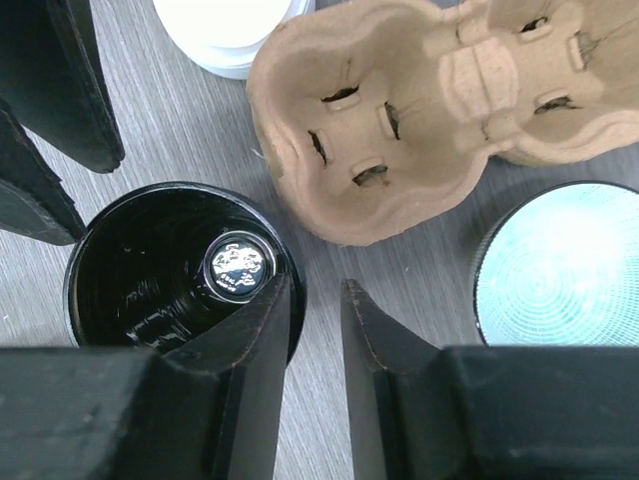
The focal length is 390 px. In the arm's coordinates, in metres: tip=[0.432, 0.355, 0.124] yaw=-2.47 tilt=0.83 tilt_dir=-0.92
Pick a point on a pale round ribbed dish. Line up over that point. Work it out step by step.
Pale round ribbed dish: at (557, 264)
Where the gripper would land: (312, 260)
Offset right in the image ~ 0.150 m
Offset up in the image ~ 0.001 m
Image right, in the arm's axes = (cos(yaw), sin(yaw)) = (cos(-2.47), sin(-2.47)) = (-0.783, -0.622)
Image up, in the arm's axes = (-sin(yaw), cos(yaw)) = (0.622, -0.783)
Move = offset right * image right + offset up * image up = 0.150 * (-0.783, -0.622) + 0.001 * (0.622, -0.783) = (-0.117, -0.094) m
Target = tip + move = (0.432, 0.355) + (-0.117, -0.094) = (0.315, 0.261) m
Length of the move = sqrt((-0.117)**2 + (-0.094)**2) = 0.150 m
Lined up before the move (within 0.02 m)? 0.150 >= 0.02, so no
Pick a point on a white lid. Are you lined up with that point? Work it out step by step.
White lid: at (225, 24)
Where the gripper would land: (312, 260)
Offset right in the image ~ -0.048 m
Offset up in the image ~ 0.131 m
Image right, in the arm's axes = (cos(yaw), sin(yaw)) = (cos(-2.47), sin(-2.47)) = (-0.783, -0.622)
Image up, in the arm's axes = (-sin(yaw), cos(yaw)) = (0.622, -0.783)
Move = offset right * image right + offset up * image up = -0.048 * (-0.783, -0.622) + 0.131 * (0.622, -0.783) = (0.119, -0.073) m
Target = tip + move = (0.432, 0.355) + (0.119, -0.073) = (0.551, 0.282) m
Length of the move = sqrt(0.119**2 + (-0.073)**2) = 0.140 m
Lined up (within 0.02 m)? 0.140 >= 0.02, so no
